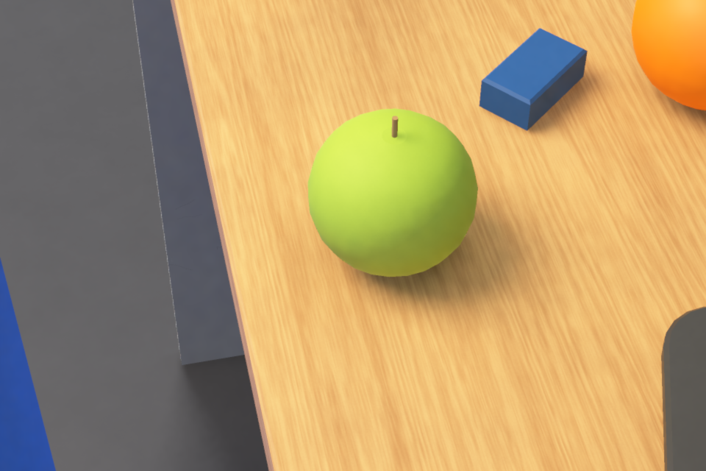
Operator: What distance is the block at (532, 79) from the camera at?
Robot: 708mm
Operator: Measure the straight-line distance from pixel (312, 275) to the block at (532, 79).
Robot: 152mm
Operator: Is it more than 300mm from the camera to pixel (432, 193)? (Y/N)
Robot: Y
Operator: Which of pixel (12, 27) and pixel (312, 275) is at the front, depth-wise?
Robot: pixel (312, 275)
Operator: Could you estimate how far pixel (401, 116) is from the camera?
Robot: 622mm
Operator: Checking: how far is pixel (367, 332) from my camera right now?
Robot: 627mm
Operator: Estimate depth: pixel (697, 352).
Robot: 608mm
